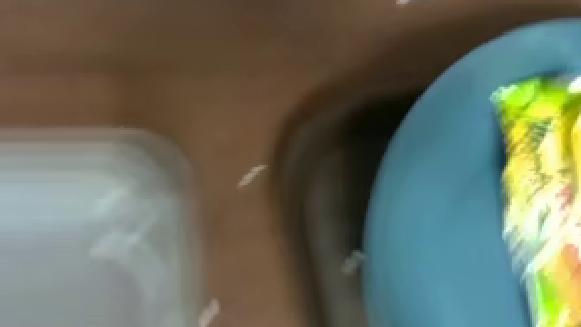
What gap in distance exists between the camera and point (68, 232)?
28.6 centimetres

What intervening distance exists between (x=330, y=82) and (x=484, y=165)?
0.269ft

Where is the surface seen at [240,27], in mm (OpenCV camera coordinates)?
(-21, -61, 317)

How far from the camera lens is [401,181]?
0.271 meters

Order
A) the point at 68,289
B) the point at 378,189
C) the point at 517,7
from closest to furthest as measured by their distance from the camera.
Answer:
1. the point at 378,189
2. the point at 68,289
3. the point at 517,7

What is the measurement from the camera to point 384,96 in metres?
0.313

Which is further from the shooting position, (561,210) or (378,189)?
(561,210)

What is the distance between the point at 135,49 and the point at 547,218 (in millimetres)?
198

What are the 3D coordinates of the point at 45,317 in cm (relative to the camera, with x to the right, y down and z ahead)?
(-9.9, 6.4, 27.8)

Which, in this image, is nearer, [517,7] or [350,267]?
[350,267]

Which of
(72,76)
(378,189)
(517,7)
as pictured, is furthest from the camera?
(517,7)

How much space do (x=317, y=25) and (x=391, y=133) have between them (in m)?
0.062

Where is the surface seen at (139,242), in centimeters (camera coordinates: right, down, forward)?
(-6.3, 3.4, 28.7)

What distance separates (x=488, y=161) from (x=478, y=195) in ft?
0.057

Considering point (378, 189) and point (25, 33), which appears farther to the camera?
point (25, 33)

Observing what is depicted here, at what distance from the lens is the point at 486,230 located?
0.298 m

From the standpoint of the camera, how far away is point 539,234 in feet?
0.927

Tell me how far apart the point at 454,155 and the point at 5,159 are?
0.630 ft

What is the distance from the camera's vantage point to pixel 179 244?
0.289m

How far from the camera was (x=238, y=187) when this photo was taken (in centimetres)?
29.9

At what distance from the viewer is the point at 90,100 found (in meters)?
0.303

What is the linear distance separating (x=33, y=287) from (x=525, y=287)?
21.4cm

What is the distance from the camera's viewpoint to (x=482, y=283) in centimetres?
29.2
